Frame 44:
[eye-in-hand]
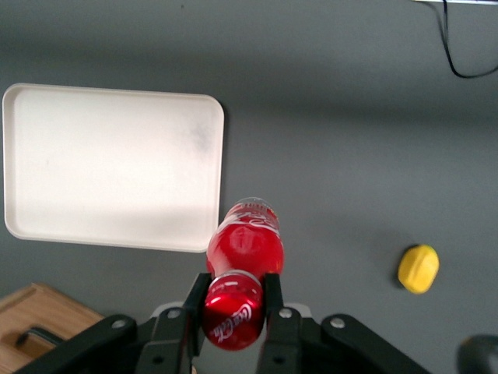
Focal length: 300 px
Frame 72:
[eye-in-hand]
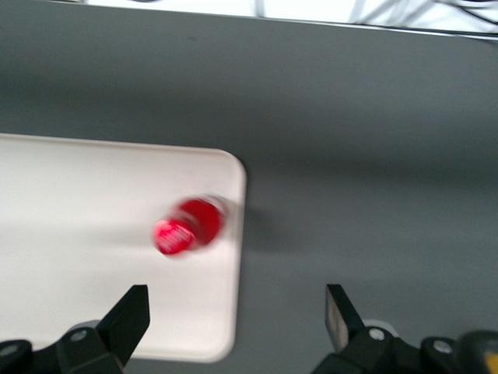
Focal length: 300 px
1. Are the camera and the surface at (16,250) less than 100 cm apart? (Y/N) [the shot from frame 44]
Y
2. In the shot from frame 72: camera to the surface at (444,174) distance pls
Approximately 40.8 cm.
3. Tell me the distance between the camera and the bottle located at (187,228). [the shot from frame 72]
Close to 29.0 cm.
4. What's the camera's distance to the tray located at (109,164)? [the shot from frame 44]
Around 52.0 cm.
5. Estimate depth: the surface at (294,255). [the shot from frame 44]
Close to 53.4 cm.
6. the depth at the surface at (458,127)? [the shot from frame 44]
Somewhere near 51.4 cm.
